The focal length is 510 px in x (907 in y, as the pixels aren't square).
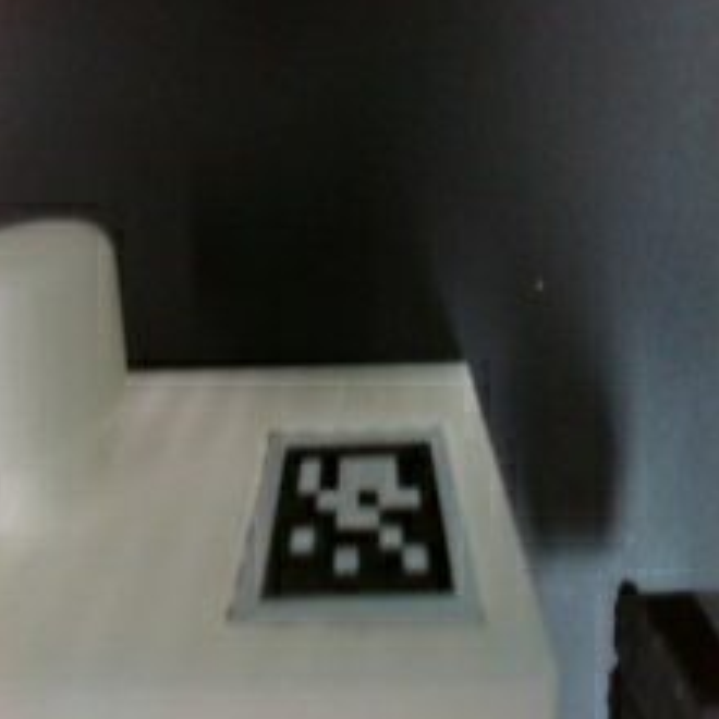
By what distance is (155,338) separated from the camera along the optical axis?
0.087 m

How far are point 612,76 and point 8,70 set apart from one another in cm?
9.2

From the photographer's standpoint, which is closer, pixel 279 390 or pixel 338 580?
pixel 338 580

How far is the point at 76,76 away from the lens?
7.9 centimetres

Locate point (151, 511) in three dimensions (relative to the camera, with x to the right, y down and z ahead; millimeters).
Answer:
(-25, 10, 62)

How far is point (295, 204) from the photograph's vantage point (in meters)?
0.082

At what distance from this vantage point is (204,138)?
0.263 ft

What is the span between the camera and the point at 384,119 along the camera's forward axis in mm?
79

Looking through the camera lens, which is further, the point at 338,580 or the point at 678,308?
the point at 678,308

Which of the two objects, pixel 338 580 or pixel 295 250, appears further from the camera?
pixel 295 250

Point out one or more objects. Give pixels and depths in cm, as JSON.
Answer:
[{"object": "knob", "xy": [53, 321], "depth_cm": 5.8}, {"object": "tag", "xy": [361, 518], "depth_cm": 6.1}]

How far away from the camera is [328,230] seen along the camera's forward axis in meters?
0.083

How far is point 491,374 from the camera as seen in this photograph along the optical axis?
0.087 meters

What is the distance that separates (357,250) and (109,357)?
0.037 m

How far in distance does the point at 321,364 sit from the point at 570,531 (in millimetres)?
48

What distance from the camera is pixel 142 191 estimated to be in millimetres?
82

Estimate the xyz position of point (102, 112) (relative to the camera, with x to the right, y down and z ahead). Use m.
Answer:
(-0.039, -0.021, 0.080)

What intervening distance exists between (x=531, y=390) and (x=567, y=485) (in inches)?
0.49
